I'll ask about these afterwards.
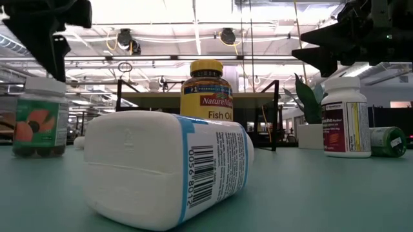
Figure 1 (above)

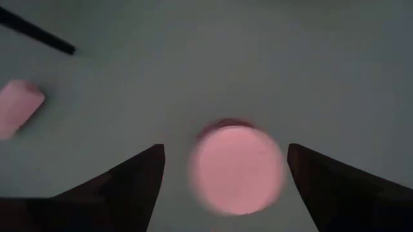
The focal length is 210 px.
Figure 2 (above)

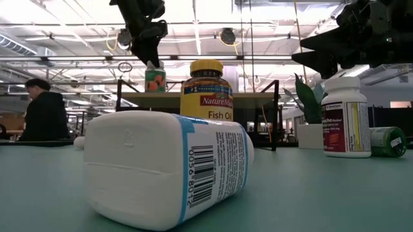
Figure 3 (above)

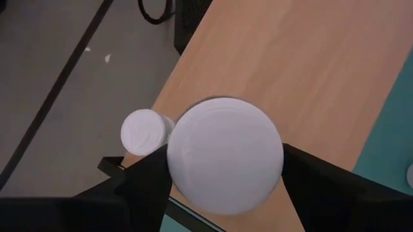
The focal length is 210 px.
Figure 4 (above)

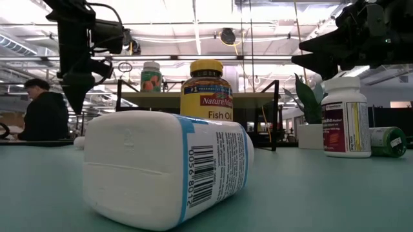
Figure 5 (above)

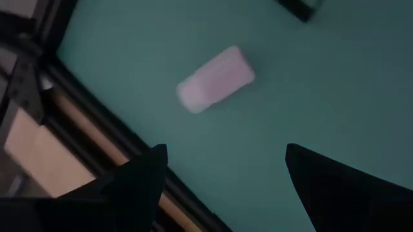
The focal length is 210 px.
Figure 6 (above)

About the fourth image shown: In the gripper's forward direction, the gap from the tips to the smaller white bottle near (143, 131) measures 3.0 centimeters.
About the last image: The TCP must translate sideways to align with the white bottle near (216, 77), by 0.3 centimeters left.
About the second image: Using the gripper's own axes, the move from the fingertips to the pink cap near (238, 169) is 0.9 centimeters right, 2.1 centimeters down and 1.8 centimeters forward.
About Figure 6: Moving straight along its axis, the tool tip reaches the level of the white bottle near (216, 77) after 8.2 centimeters.
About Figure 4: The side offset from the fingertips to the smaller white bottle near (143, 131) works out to 5.3 centimeters left.
